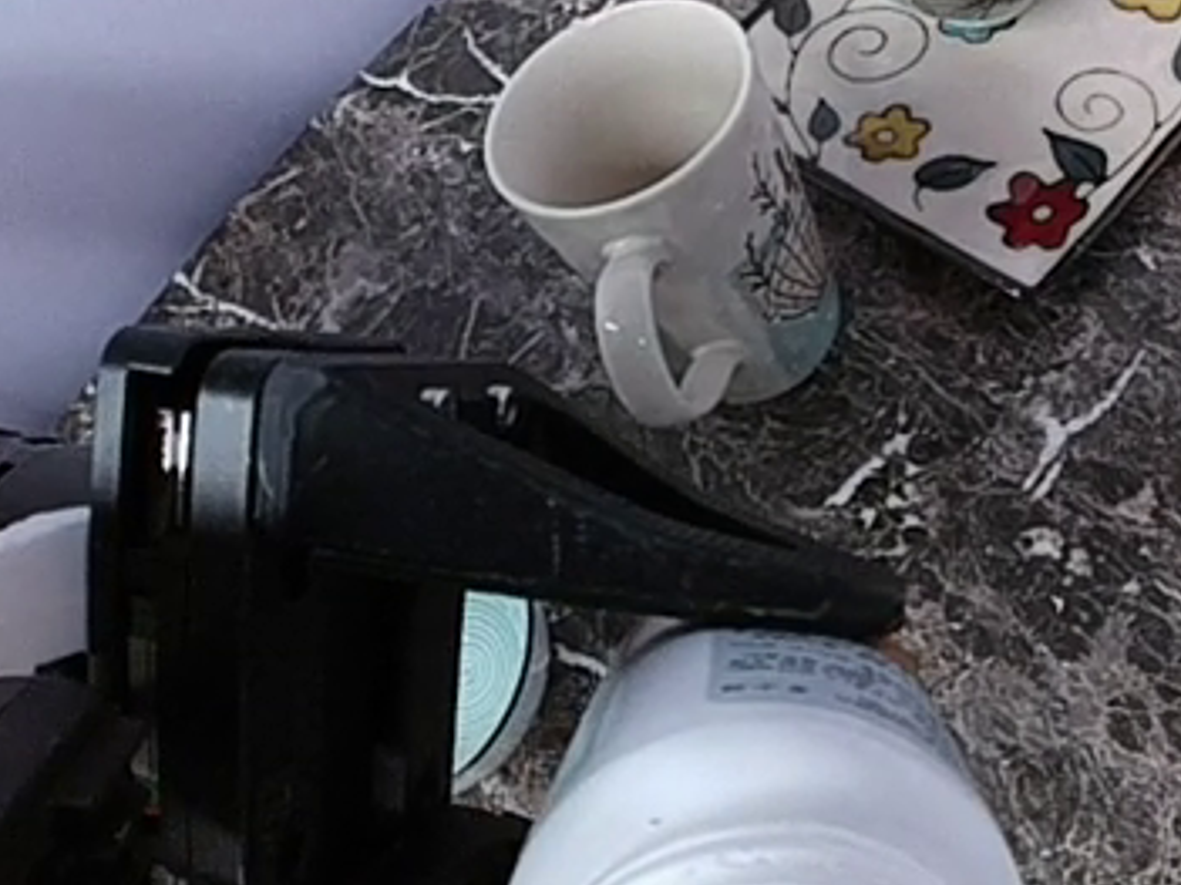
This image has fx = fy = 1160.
Which side edge of the image, left or right, would the patterned square plate seen at (x=1135, y=52) reach first if pushed sideways along the shortest route out?
=> Right.
To drag the patterned square plate seen at (x=1135, y=52) toward the centre of the photo, which way should it be pulled, right or left?
=> Left.
